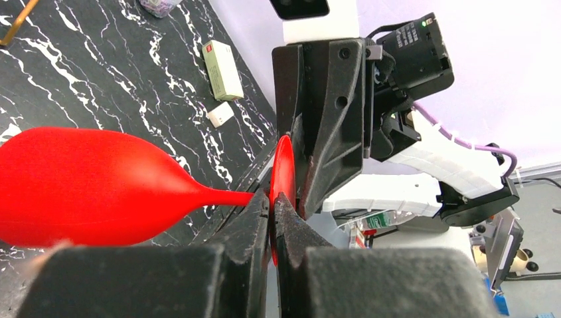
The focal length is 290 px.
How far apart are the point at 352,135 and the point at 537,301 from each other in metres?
2.899

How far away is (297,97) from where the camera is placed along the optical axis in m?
0.209

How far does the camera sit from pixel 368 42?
0.214 metres

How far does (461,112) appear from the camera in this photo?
25.44 inches

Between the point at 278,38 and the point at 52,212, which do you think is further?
the point at 278,38

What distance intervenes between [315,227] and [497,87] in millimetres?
511

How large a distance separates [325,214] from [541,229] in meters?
2.471

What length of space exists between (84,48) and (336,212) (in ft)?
2.340

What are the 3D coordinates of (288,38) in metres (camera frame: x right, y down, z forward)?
(0.006, -0.094, 0.225)

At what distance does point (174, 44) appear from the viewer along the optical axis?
51.9 cm

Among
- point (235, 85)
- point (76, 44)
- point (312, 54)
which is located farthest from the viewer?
point (235, 85)

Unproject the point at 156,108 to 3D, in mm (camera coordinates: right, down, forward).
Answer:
(-196, -79, 448)

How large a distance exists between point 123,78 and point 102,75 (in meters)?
0.029

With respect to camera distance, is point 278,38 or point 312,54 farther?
point 278,38

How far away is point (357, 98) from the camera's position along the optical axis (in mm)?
210

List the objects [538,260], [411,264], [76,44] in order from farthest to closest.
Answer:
[538,260]
[76,44]
[411,264]

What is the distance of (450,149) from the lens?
0.376 m

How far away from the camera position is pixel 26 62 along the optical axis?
31.9cm

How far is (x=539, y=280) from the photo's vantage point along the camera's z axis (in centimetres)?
222.8

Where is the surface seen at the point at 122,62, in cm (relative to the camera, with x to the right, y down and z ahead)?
(-23.5, -14.3, 42.0)

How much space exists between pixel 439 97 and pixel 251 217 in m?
0.670

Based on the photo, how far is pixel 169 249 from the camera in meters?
0.033
